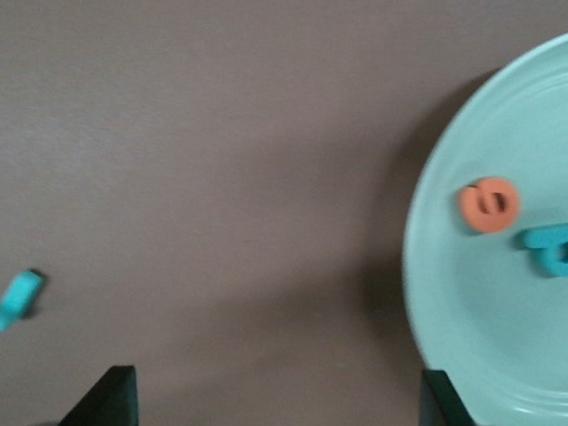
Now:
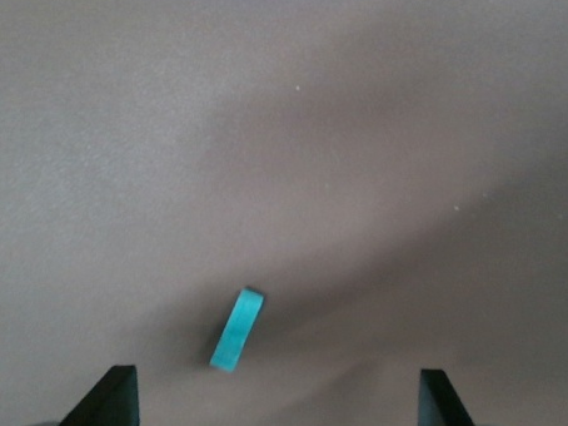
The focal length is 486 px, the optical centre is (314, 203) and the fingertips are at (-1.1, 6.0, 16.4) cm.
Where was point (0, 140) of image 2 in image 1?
out of view
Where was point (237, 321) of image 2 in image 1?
[13, 293]
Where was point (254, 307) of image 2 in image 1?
[31, 284]
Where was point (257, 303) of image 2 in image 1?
[35, 282]
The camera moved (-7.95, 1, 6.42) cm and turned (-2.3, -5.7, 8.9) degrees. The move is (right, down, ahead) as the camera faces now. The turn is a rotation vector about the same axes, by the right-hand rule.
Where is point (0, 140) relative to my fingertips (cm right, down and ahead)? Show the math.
Same point in image 1: out of view, so can't triangulate
Depth by eye ≈ 16.4 cm
Right of the camera = (x − centre x) × depth / focal length = (0 − 314) × 16.4 / 486 = -10.6 cm
Down from the camera = (y − centre y) × depth / focal length = (140 − 203) × 16.4 / 486 = -2.1 cm
From the fingertips = (right, down, depth) − fingertips = (-10.6, -2.1, 16.4) − (-1.1, 6.0, 16.4) = (-9.5, -8.1, 0.0) cm
Would closing now pinch that exact spot? no
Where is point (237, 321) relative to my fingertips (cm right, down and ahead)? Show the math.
Same point in image 1: (13, 293)
Lens distortion: small
Corrected for the turn = (13, 293) rotated by (2.3, 5.7, -8.9) degrees = (93, 308)
Disparity in x = 93 − 237 = -144 px
Pixels from centre = 93 − 314 = -221 px
Depth = (focal length × move right − pixels from centre × move ahead) / disparity = (486 × (-7.95) − (-221) × 6.42) / (-144) = (-3863.7 − (-1418.82)) / (-144) = -2444.88 / (-144) = 17.0 cm
Right of the camera = (x − centre x) × depth / focal length = (237 − 314) × 17.0 / 486 = -2.7 cm
Down from the camera = (y − centre y) × depth / focal length = (321 − 203) × 17.0 / 486 = 4.1 cm
From the fingertips = (right, down, depth) − fingertips = (-2.7, 4.1, 17.0) − (-1.1, 6.0, 16.4) = (-1.6, -1.9, 0.6) cm
Would closing now pinch that exact spot? no
